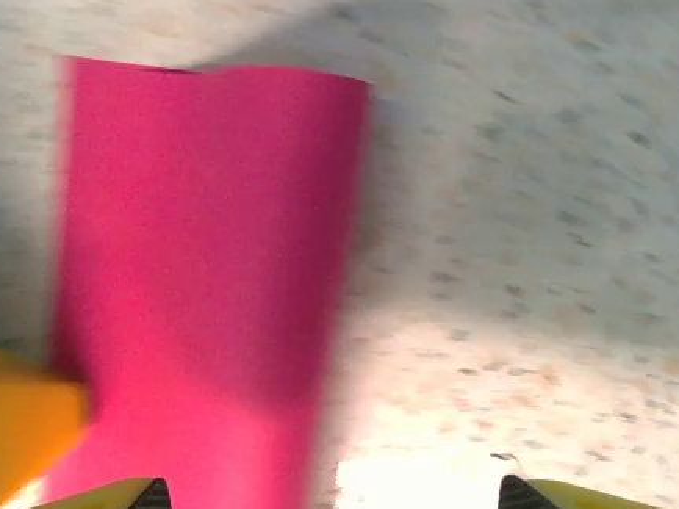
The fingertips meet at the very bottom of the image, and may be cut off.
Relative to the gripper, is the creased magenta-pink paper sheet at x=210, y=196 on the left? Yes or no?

Yes.

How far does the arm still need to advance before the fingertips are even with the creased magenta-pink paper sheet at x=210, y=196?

2.7 in.

